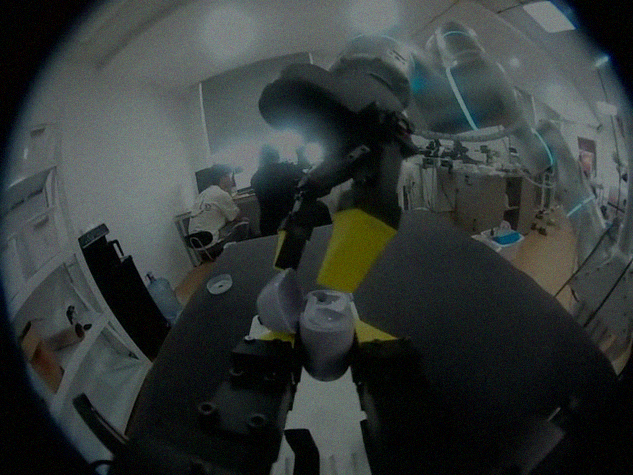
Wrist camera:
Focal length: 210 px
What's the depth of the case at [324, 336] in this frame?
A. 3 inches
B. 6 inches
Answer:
A.
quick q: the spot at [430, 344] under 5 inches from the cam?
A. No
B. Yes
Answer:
A.
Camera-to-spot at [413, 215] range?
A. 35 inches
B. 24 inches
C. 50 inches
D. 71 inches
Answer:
B.
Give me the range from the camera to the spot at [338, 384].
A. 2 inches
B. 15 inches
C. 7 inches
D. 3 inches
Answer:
C.
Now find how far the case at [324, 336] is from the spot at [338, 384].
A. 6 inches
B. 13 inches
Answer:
A.
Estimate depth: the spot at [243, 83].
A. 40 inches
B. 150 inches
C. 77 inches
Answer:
C.
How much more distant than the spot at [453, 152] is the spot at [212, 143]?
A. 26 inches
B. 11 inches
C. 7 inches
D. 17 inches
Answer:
A.
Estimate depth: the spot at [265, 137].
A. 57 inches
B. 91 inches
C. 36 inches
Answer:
B.
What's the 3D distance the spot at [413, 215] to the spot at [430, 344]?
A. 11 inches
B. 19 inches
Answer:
B.
